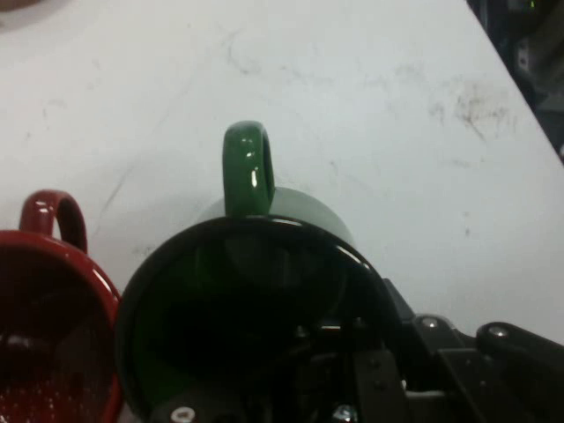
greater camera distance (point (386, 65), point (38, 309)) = point (386, 65)
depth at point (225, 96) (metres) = 0.32
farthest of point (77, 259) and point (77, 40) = point (77, 40)
